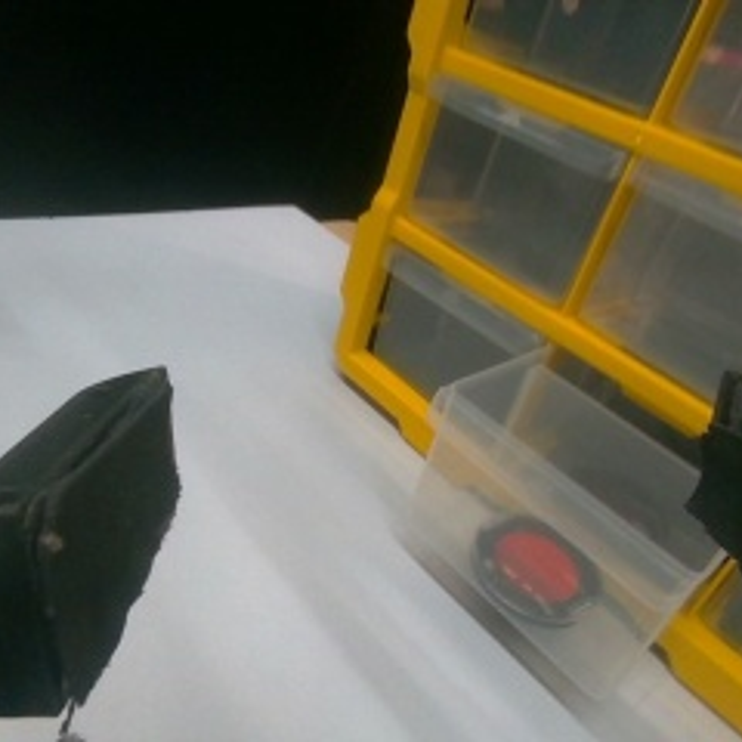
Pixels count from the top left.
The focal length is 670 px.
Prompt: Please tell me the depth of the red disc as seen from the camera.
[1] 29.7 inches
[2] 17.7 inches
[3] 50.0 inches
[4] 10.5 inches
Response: 4

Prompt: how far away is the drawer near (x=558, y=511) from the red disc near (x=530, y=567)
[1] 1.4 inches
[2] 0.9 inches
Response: 1

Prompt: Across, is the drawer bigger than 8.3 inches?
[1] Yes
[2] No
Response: 2

